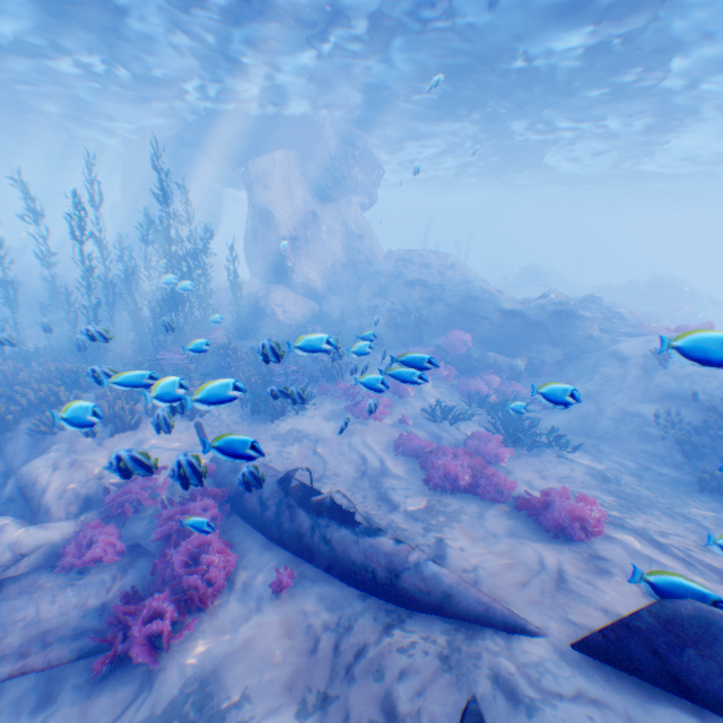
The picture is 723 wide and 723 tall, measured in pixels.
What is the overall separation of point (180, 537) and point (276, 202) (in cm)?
1767

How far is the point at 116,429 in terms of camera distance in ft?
32.7

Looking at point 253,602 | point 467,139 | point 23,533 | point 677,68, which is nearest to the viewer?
point 253,602

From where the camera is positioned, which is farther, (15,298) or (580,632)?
(15,298)

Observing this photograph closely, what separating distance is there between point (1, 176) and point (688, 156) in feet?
290

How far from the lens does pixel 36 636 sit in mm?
4949

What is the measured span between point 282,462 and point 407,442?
3.69 m

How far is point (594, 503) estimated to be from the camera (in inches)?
277

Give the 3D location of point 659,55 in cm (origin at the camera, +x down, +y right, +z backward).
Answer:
(-1095, 1067, -1295)

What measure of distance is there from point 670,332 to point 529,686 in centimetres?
1602

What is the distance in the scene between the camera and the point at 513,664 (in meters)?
3.94

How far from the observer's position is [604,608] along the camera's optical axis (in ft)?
15.0

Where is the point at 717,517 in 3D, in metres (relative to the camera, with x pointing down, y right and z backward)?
(3.35, 7.63, -7.74)

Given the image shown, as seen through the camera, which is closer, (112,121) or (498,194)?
(112,121)

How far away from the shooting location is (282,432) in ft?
38.1

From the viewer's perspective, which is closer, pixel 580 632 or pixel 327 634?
pixel 580 632

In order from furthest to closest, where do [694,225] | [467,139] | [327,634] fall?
[694,225]
[467,139]
[327,634]

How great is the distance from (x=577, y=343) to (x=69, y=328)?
87.6 ft

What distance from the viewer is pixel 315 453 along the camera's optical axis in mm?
10484

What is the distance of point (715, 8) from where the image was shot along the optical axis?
10.4m

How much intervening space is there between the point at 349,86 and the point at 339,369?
13.3 meters

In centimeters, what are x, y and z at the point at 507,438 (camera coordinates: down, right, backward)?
(251, 475, -1174)

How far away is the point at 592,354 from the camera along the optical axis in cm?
1527
